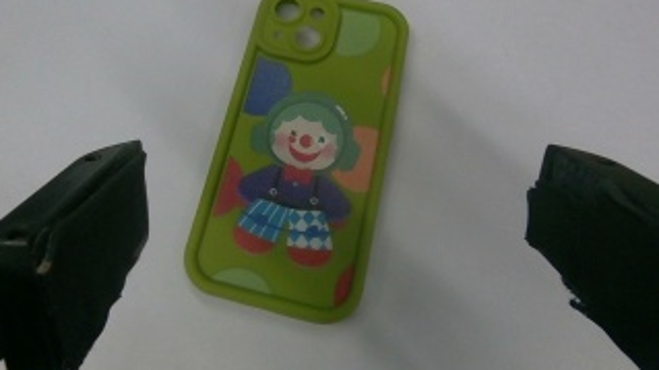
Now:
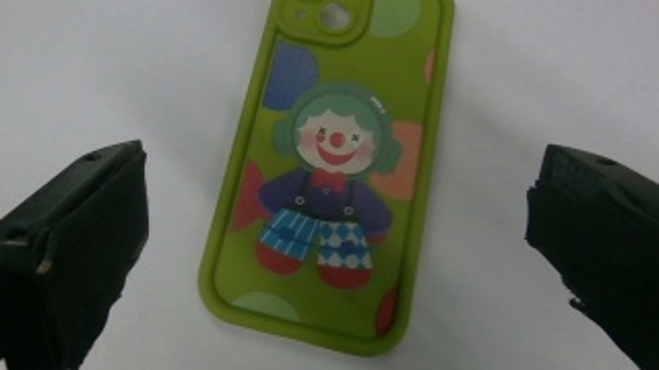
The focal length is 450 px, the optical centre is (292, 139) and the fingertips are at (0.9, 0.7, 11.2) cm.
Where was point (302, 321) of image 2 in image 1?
[272, 293]
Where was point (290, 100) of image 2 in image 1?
[267, 107]
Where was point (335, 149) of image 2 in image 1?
[304, 149]
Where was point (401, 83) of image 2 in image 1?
[362, 94]
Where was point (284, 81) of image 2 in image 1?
[262, 91]
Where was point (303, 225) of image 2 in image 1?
[275, 212]
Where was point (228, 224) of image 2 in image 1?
[211, 210]
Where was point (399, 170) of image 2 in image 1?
[358, 167]
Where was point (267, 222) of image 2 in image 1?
[245, 209]
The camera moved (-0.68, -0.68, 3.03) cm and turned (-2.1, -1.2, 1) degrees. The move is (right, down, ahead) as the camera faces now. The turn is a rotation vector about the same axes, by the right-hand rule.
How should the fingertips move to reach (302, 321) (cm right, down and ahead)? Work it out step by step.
In image 1: (272, 293)
Lens distortion: small
With the camera's turn undone = (272, 293) rotated by (2.1, 1.2, -1) degrees = (284, 275)
Shift in y = 275 − 321 = -46 px
Pixels from centre = 275 − 139 = 136 px
Depth = (focal length × move down − pixels from centre × move ahead) ÷ shift = (450 × (-0.68) − 136 × 3.03) ÷ (-46) = (-306 − 412.08) ÷ (-46) = -718.08 ÷ (-46) = 15.6 cm
Right of the camera = (x − centre x) × depth ÷ focal length = (302 − 292) × 15.6 ÷ 450 = 0.3 cm
Down from the camera = (y − centre y) × depth ÷ focal length = (321 − 139) × 15.6 ÷ 450 = 6.3 cm
From the fingertips = (right, down, depth) − fingertips = (0.3, 6.3, 15.6) − (0.9, 0.7, 11.2) = (-0.6, 5.6, 4.4) cm
Between the fingers? no
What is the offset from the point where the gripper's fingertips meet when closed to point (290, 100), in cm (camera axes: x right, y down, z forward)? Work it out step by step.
In image 1: (267, 107)
Lens distortion: small
With the camera's turn undone = (267, 107) rotated by (2.1, 1.2, -1) degrees = (276, 91)
Shift in x = 276 − 290 = -14 px
Pixels from centre = 276 − 292 = -16 px
Depth = (focal length × move right − pixels from centre × move ahead) ÷ shift = (450 × (-0.68) − (-16) × 3.03) ÷ (-14) = (-306 − (-48.48)) ÷ (-14) = -257.52 ÷ (-14) = 18.4 cm
Right of the camera = (x − centre x) × depth ÷ focal length = (290 − 292) × 18.4 ÷ 450 = -0.1 cm
Down from the camera = (y − centre y) × depth ÷ focal length = (100 − 139) × 18.4 ÷ 450 = -1.6 cm
From the fingertips = (right, down, depth) − fingertips = (-0.1, -1.6, 18.4) − (0.9, 0.7, 11.2) = (-1.0, -2.3, 7.2) cm
Between the fingers? no
